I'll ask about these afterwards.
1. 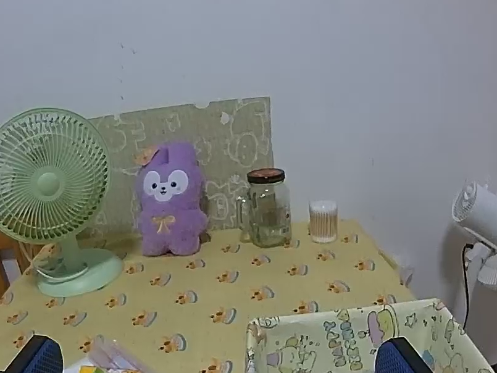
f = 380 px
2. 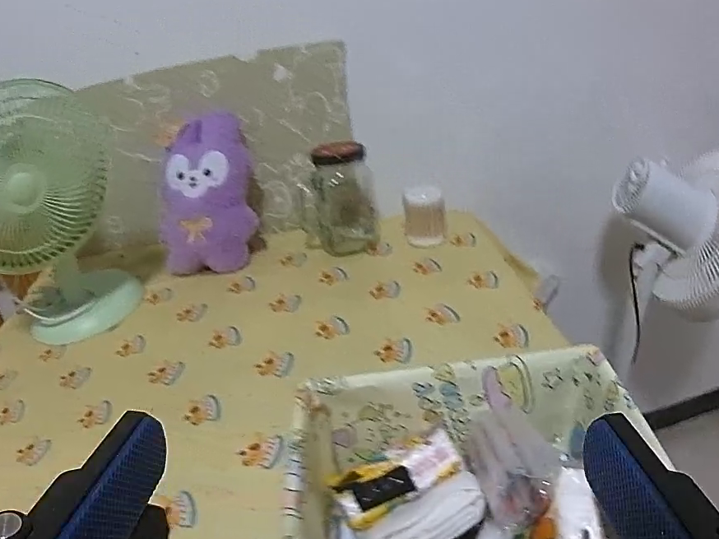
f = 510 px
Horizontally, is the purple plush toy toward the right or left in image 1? Left.
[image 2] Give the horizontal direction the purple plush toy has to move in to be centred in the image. Right.
